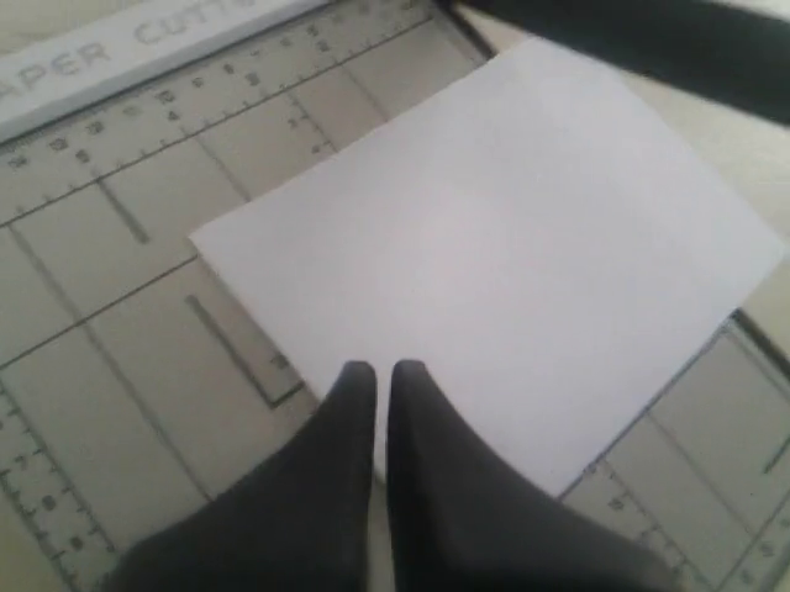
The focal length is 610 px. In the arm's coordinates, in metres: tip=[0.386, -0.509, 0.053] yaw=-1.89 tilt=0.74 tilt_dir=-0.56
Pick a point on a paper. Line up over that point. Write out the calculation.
Paper: pixel (525, 237)
Spot straight below the gripper: (376, 440)
Offset right in the picture ≈ 0.044 m
Offset up in the picture ≈ 0.059 m
Picture right, in the arm's axes = (cos(yaw), sin(yaw)) = (cos(-1.89), sin(-1.89)) = (-0.314, -0.949)
Picture up, in the arm's axes = (-sin(yaw), cos(yaw)) = (0.949, -0.314)
Move = offset right × picture right + offset up × picture up = 0.044 × (-0.314, -0.949) + 0.059 × (0.949, -0.314) = (0.042, -0.060) m
New position = tip + move = (0.386, -0.509) + (0.042, -0.060) = (0.428, -0.569) m
Length of the move = √(0.042² + (-0.060)²) = 0.073 m
Lined up already (within 0.02 m)? 0.073 ≥ 0.02, so no
